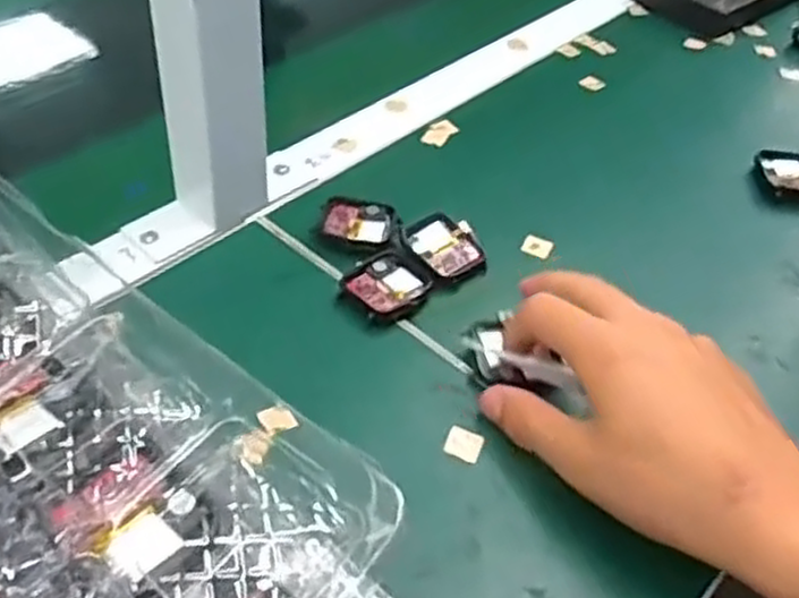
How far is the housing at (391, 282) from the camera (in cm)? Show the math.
Edge pixels: (357, 265), (417, 309)
Actual size ≈ 4.0 cm
Apparent size = √((417 - 357)² + (309 - 265)²) = 74 px
Focal length ≈ 840 px
Depth = focal length · actual size / apparent size = 840 · 4.0 / 74 = 45.4 cm
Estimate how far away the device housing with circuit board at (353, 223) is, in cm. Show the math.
Edge pixels: (321, 217), (397, 231)
Actual size ≈ 4.5 cm
Apparent size = √((397 - 321)² + (231 - 217)²) = 77 px
Depth = focal length · actual size / apparent size = 840 · 4.5 / 77 = 49.1 cm
